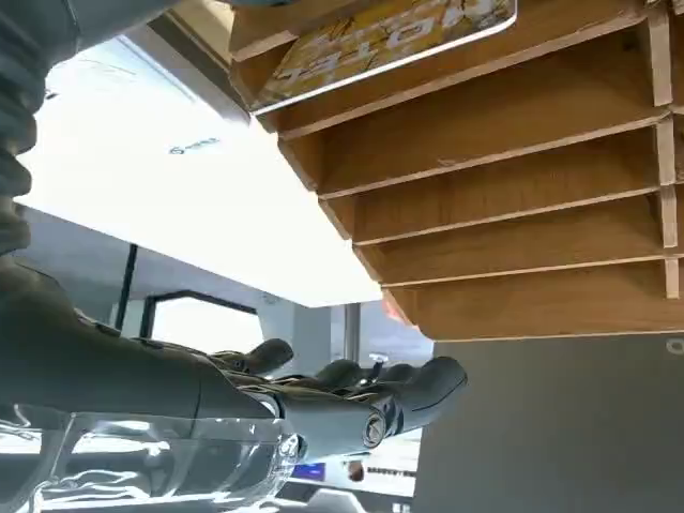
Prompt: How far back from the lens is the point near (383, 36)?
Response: 3.5 inches.

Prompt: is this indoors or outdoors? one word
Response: Indoors

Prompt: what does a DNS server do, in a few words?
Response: Translates domain names into IP addresses

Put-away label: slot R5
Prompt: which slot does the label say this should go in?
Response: The label says it goes in slot R5.

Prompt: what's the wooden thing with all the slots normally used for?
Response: It's normally used for keeping items sorted in separate compartments.

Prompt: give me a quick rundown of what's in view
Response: A dark grey robot hand reaches in from the left, with a clear plastic piece below it. A wooden rack with several slots is at the upper right, with a gold-brown patterned panel with pale lettering near the top. Behind them are a bright white panel, a plain grey surface and part of a room.

